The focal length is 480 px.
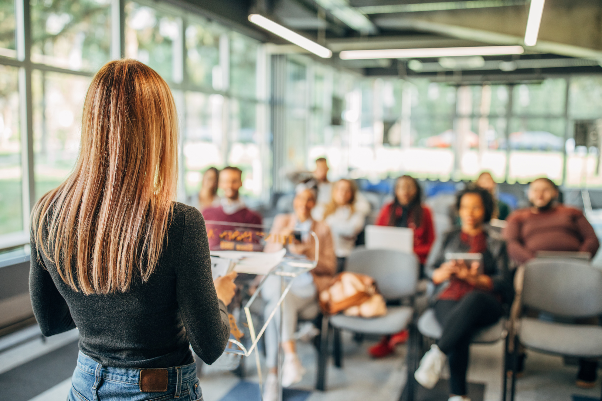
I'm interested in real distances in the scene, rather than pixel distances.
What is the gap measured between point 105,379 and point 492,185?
18.2ft

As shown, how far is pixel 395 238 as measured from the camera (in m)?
3.93

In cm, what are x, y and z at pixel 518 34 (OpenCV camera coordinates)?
(361, -275, 793)

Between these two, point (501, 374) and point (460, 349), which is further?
point (501, 374)

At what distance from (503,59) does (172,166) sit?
11.3 m

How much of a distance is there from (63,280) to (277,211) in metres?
5.37

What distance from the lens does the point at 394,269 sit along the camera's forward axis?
11.7 feet

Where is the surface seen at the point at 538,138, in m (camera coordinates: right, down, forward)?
(6.28, -1.63, 12.66)

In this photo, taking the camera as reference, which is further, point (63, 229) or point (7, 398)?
point (7, 398)

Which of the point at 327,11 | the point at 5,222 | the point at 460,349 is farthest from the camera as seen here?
the point at 327,11

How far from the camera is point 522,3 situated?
7684 mm

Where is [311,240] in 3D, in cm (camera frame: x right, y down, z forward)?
(4, 17, 202)

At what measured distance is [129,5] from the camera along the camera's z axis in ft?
17.6

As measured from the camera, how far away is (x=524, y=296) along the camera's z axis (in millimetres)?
3246

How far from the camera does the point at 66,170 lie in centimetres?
499

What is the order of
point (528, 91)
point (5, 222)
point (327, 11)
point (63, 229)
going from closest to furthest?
1. point (63, 229)
2. point (5, 222)
3. point (327, 11)
4. point (528, 91)

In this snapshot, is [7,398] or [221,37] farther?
[221,37]

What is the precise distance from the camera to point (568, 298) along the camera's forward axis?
10.5 feet

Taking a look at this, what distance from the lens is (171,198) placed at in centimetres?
105

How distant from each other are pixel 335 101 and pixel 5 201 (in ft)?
21.0

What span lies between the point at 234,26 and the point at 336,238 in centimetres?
418

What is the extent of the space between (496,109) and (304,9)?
7.08 meters

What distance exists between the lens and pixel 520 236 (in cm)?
422
